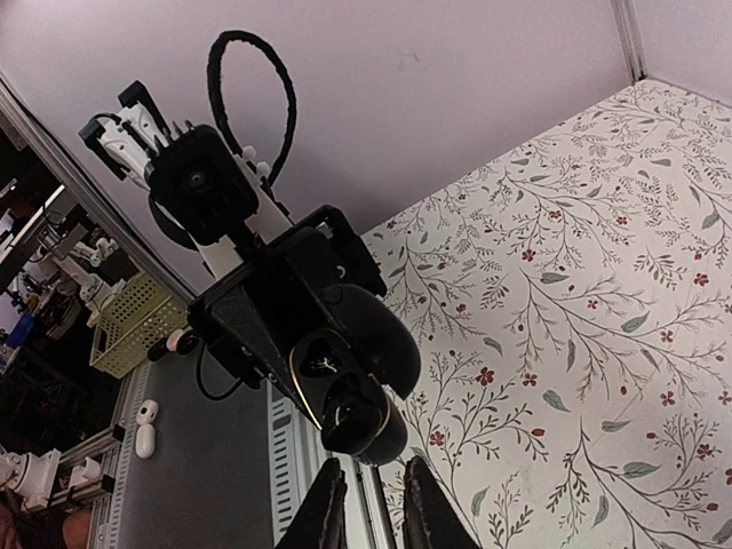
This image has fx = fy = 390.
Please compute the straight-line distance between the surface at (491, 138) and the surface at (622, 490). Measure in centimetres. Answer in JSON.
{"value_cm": 59.9}
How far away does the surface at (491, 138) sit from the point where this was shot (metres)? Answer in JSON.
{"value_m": 0.659}
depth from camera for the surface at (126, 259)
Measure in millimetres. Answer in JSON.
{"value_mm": 1067}
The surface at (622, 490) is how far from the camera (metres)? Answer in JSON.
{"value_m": 0.224}
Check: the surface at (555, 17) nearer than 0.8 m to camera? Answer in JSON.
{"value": true}
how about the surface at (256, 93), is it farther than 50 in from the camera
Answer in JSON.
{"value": false}
